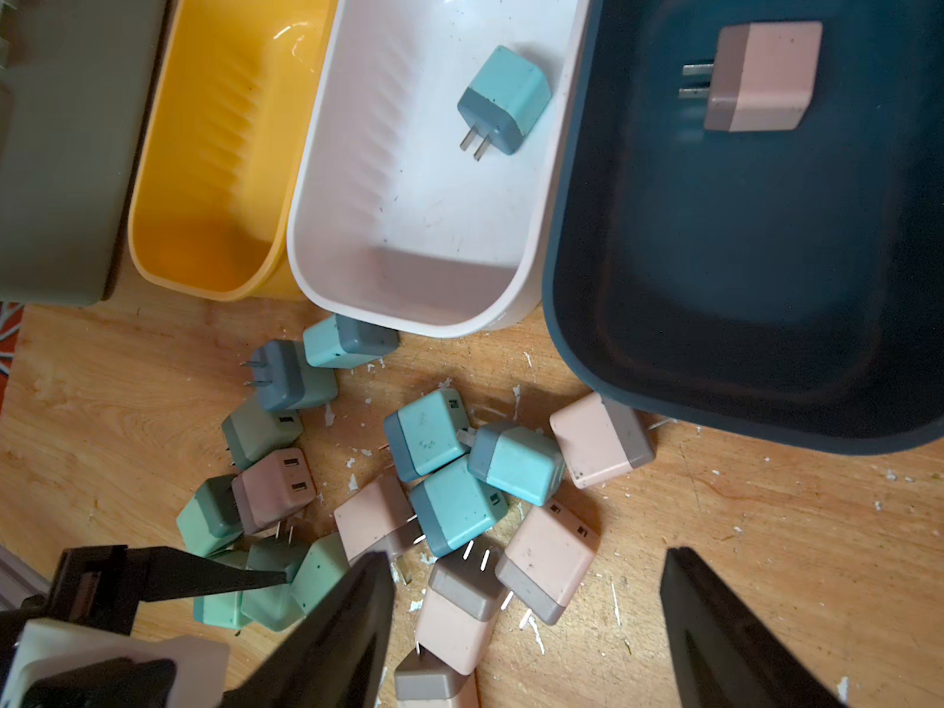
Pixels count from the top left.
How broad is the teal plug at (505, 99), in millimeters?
46 millimeters
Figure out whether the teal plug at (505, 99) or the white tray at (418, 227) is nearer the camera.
the teal plug
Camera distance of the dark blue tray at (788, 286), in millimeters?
205 millimeters
